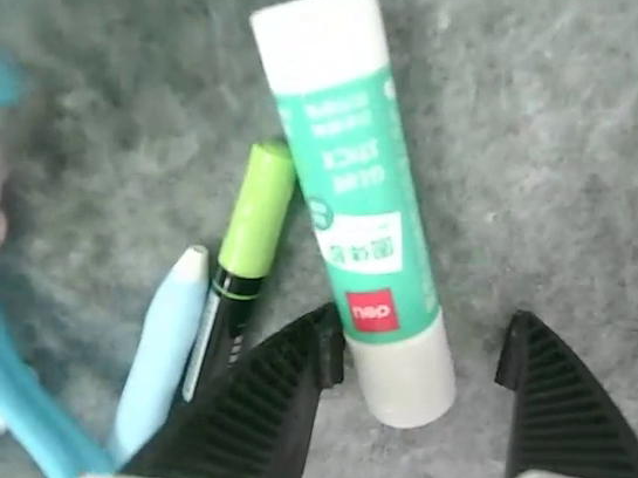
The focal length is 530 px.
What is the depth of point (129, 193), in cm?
10.4
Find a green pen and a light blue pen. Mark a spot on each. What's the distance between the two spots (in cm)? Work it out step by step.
Green pen: pixel (247, 251), depth ~ 10.0 cm
Light blue pen: pixel (158, 345), depth ~ 10.9 cm
Offset across the image ~ 2.9 cm
Depth offset = 10.9 - 10.0 = 0.9 cm
Straight-line distance = sqrt(offset across the image**2 + depth offset**2) = sqrt(2.9**2 + 0.9**2) = 3.0 cm
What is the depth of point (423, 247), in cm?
9.7
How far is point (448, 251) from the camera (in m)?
0.112
